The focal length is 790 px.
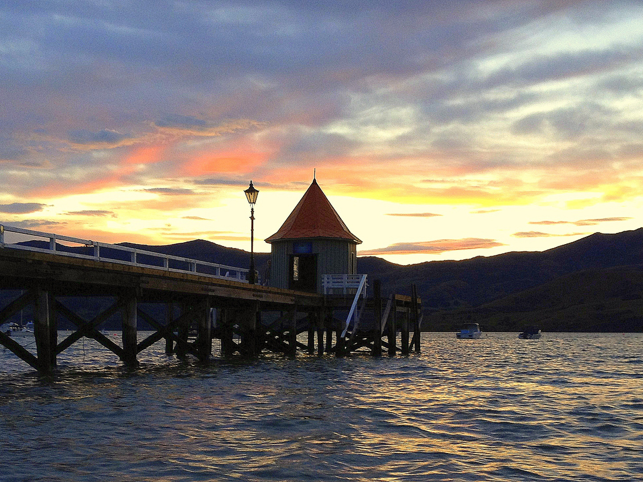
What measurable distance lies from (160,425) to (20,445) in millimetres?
3370

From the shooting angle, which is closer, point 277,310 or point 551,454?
point 551,454

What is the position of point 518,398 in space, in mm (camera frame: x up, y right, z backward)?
(-4599, 5717, -23582)

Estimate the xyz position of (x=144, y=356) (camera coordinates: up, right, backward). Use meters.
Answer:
(-6.91, -10.54, -46.69)

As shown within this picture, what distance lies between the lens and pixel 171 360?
39909 mm

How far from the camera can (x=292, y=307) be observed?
4006 centimetres

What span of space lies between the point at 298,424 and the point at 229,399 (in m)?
4.48

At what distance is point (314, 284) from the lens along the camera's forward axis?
44767 mm

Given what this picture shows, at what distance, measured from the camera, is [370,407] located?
782 inches

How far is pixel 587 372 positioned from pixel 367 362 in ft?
33.2

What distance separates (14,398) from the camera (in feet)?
63.9

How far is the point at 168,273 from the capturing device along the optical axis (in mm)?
29080

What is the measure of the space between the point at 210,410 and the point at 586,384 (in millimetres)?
17262

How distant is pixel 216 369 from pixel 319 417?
1439 centimetres

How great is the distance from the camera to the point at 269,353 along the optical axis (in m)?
46.9

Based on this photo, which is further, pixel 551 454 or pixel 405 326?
pixel 405 326

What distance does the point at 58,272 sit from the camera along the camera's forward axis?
2367 centimetres

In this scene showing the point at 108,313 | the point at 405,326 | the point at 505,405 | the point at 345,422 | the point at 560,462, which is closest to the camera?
the point at 560,462

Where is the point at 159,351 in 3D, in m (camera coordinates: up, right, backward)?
(-7.82, -11.40, -55.27)

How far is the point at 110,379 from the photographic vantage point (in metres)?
26.2

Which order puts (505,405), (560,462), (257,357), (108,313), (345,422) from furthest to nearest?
(257,357) → (108,313) → (505,405) → (345,422) → (560,462)

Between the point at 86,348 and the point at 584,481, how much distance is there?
67072 millimetres

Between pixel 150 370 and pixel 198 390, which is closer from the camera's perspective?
pixel 198 390
